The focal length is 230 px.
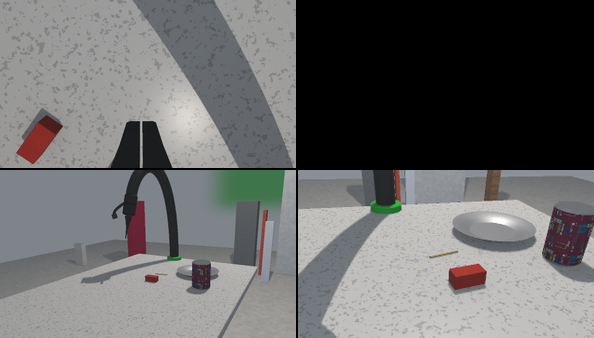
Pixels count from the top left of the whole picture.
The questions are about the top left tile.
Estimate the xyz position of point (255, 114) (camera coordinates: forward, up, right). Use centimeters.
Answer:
(29.5, -4.0, 14.1)

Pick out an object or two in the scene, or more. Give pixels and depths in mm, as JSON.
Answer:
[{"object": "block", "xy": [39, 139], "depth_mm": 287}]

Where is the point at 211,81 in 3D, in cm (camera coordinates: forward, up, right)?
(28.6, 0.3, 8.1)

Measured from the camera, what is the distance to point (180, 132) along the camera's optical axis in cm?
30.5

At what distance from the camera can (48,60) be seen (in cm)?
28.7

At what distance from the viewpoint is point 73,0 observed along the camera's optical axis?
0.268 m

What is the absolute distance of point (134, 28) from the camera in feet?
0.897

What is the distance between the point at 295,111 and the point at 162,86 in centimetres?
17.6

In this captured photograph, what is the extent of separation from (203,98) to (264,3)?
133mm

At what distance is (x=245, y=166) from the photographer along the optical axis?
314mm

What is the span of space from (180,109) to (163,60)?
69 mm

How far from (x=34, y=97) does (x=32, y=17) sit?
0.103 m

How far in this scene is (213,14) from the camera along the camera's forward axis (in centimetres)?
26.6

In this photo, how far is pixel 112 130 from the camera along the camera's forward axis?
0.308 meters

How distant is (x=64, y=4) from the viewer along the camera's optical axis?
0.270m
